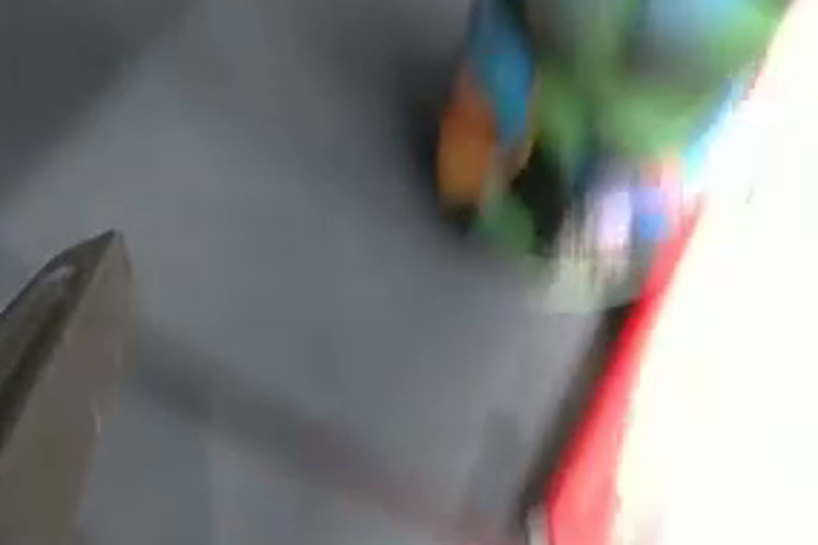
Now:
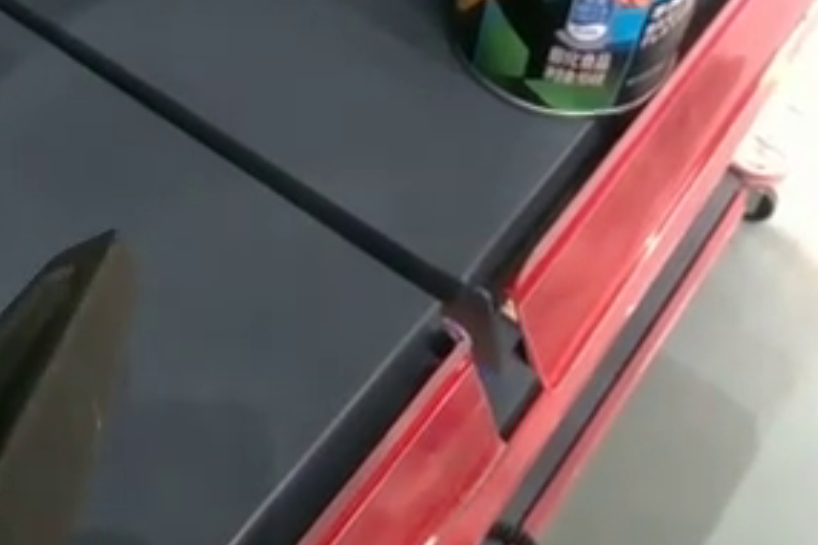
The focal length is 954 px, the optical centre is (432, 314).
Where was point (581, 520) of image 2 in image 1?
hidden
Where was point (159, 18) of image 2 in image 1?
[98, 215]
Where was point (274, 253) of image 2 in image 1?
[276, 514]
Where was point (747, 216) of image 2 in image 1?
hidden
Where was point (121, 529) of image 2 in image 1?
out of view
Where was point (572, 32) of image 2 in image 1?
[589, 214]
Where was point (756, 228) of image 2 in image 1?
hidden
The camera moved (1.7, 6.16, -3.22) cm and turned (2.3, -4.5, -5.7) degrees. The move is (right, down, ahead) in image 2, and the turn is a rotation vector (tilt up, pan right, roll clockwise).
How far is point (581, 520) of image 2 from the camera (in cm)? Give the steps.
In image 1: hidden, so can't triangulate
Depth by eye: about 116.0 cm
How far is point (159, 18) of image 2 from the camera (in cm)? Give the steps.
In image 1: (98, 215)
Lens distortion: small
Without the rotation = (98, 215) rotated by (-2.3, 4.5, 5.7) degrees = (190, 227)
Parallax in y = 227 - 18 = 209 px
Pixels from centre = 227 - 314 = -87 px
Depth = (focal length * move down - pixels from centre * move ahead) / parallax = (954 * 6.16 - (-87) * (-3.22)) / 209 = (5876.64 - 280.14) / 209 = 5596.5 / 209 = 26.8 cm
